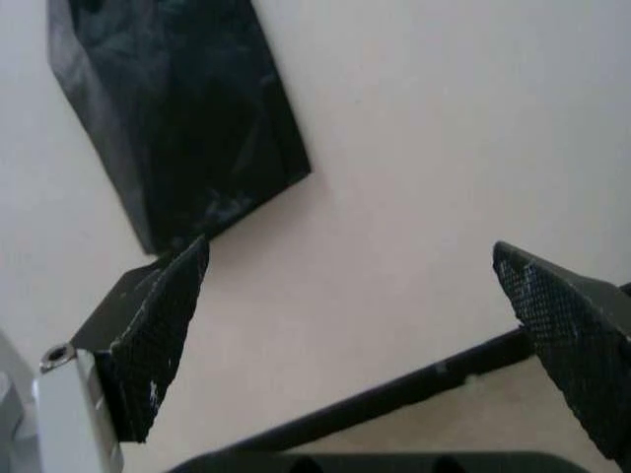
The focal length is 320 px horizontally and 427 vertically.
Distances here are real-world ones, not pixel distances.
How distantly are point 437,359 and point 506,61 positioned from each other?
14.44 inches

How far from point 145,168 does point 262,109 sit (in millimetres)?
180

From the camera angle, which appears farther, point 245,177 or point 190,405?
point 190,405

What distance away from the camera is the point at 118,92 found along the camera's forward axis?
0.417 metres

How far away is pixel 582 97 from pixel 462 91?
149mm

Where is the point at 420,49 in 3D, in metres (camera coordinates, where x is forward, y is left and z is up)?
(0.410, -0.139, 0.183)

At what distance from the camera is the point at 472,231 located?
1.573ft

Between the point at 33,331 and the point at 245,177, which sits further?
the point at 33,331

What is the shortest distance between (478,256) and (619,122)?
0.694 feet

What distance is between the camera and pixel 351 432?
63.3 centimetres

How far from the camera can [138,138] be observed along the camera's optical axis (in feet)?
1.418

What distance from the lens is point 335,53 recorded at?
42.4cm

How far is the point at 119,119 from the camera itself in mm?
430

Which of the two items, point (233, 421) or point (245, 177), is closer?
point (245, 177)

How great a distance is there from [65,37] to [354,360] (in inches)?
22.60

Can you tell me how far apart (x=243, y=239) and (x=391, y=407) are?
36.1 centimetres

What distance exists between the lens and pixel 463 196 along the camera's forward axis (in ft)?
1.522

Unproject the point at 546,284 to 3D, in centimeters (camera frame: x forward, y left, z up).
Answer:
(9.2, -6.8, -1.0)

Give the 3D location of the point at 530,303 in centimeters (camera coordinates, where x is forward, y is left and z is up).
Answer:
(9.9, -6.8, -1.5)

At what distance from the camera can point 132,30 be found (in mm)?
401

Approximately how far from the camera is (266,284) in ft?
1.822
